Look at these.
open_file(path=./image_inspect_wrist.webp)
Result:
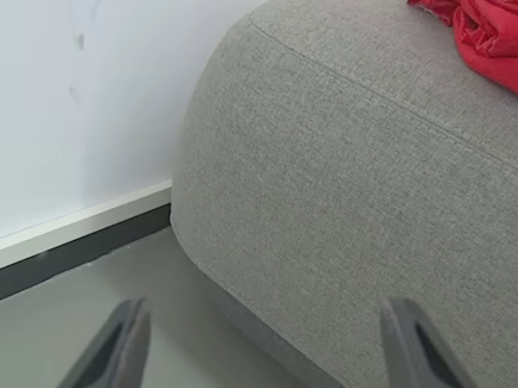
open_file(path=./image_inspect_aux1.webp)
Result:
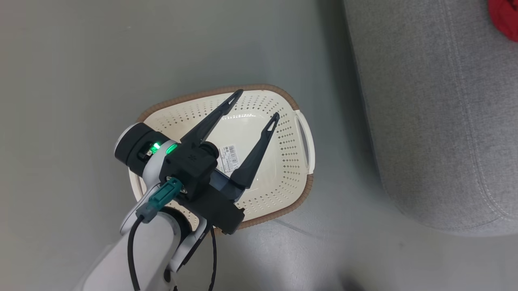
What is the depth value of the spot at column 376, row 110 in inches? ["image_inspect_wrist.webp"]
Close to 15.3in.
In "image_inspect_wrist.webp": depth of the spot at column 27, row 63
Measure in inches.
It's about 19.1in away.
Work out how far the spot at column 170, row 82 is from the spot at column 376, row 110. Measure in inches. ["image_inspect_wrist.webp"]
Estimated: 11.2in.
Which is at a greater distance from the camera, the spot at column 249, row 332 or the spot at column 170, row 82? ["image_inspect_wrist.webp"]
The spot at column 170, row 82 is farther.
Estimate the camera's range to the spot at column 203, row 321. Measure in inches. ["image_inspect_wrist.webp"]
I'd estimate 23.4in.
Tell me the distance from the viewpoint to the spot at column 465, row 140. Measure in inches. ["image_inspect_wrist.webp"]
Close to 14.2in.
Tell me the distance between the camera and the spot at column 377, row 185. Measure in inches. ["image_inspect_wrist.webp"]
I'd estimate 15.0in.
